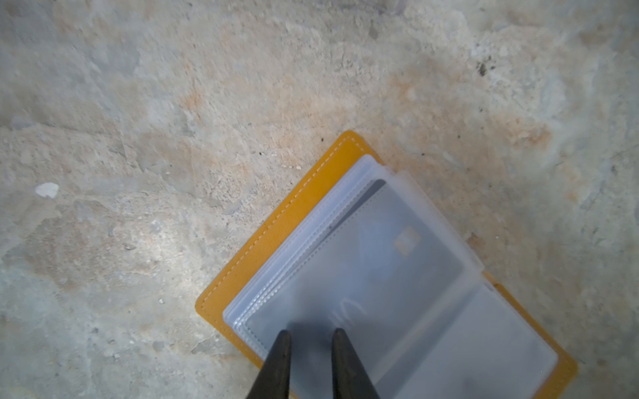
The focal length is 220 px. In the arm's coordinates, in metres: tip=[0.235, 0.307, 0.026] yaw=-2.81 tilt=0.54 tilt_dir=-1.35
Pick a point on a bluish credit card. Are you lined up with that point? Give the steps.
Bluish credit card: at (363, 269)
Spot straight below the gripper: (304, 338)
Gap right in the image ≈ 0.026 m
Gap up in the image ≈ 0.028 m
Image right, in the arm's axes = (cos(yaw), sin(yaw)) = (cos(-2.81), sin(-2.81)) = (-0.946, -0.326)
Image up, in the arm's axes = (-sin(yaw), cos(yaw)) = (0.326, -0.946)
Move = gap right * image right + gap up * image up = 0.026 * (-0.946, -0.326) + 0.028 * (0.326, -0.946) = (-0.015, -0.035) m
Target = tip + move = (0.235, 0.307) + (-0.015, -0.035) = (0.220, 0.272) m
Distance to move = sqrt((-0.015)^2 + (-0.035)^2) = 0.038 m
Lined up (within 0.02 m)? 0.038 >= 0.02, so no
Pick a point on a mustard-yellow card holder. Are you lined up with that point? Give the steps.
Mustard-yellow card holder: at (276, 224)
Spot straight below the gripper: (304, 338)
Gap right in the image ≈ -0.013 m
Gap up in the image ≈ 0.047 m
Image right, in the arm's axes = (cos(yaw), sin(yaw)) = (cos(-2.81), sin(-2.81)) = (-0.946, -0.326)
Image up, in the arm's axes = (-sin(yaw), cos(yaw)) = (0.326, -0.946)
Move = gap right * image right + gap up * image up = -0.013 * (-0.946, -0.326) + 0.047 * (0.326, -0.946) = (0.028, -0.040) m
Target = tip + move = (0.235, 0.307) + (0.028, -0.040) = (0.263, 0.267) m
Distance to move = sqrt(0.028^2 + (-0.040)^2) = 0.049 m
Lined up (within 0.02 m)? 0.049 >= 0.02, so no
